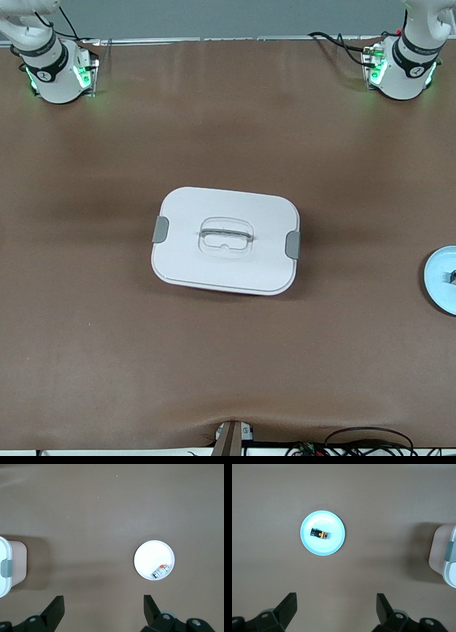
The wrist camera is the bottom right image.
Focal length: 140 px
For a two-finger grasp, how wide is the plate @ <334, 542>?
=> 18.7 cm
Tell me the distance from the camera to the plate @ <334, 542>.
=> 57.7 cm
